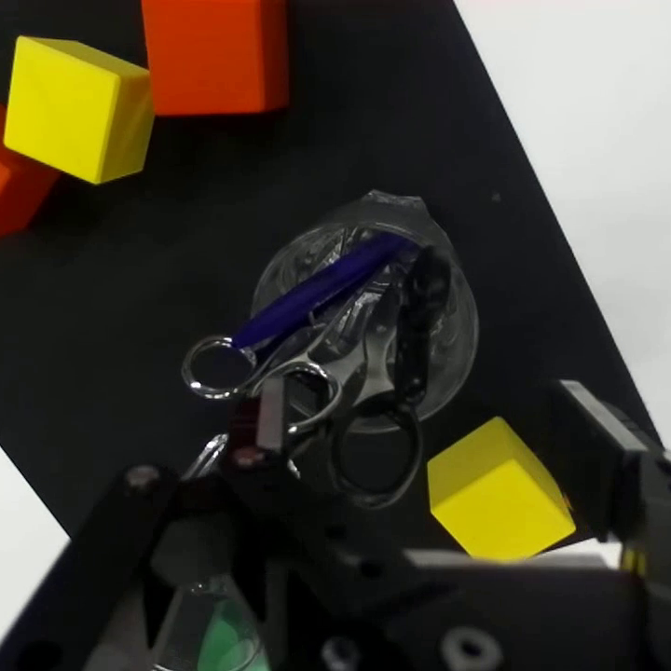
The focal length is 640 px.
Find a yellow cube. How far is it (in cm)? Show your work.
Location: (80, 96)
Opposite edges: (9, 101), (152, 122)
Apparent size = √((152 - 9)² + (122 - 101)²) = 145 px
Physical size ≈ 6.4 cm
Distance = focal length · physical size / apparent size = 640 · 6.4 / 145 = 28.2 cm
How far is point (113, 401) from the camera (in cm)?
39.8
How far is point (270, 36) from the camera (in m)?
0.271
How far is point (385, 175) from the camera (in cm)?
31.4
